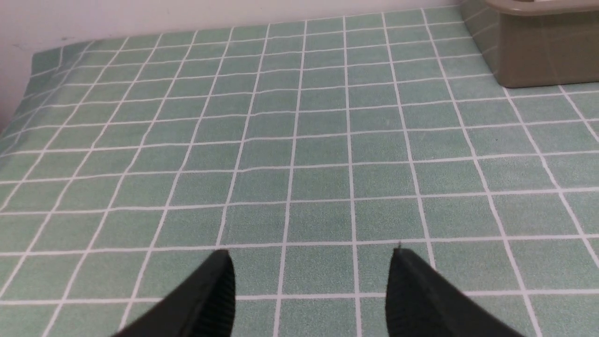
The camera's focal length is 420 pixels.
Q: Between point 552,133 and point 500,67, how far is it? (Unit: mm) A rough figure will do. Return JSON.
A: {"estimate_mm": 76}
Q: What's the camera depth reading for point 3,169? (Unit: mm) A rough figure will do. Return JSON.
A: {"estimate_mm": 366}
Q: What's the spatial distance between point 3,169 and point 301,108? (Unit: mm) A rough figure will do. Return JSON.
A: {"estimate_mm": 264}
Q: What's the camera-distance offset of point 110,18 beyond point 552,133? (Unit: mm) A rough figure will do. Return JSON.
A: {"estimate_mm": 196}
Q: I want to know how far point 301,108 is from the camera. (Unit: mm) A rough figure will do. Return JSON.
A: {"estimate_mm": 393}
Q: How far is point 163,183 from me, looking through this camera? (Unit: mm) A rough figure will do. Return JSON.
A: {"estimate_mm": 336}
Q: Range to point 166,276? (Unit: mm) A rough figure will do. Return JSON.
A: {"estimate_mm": 271}
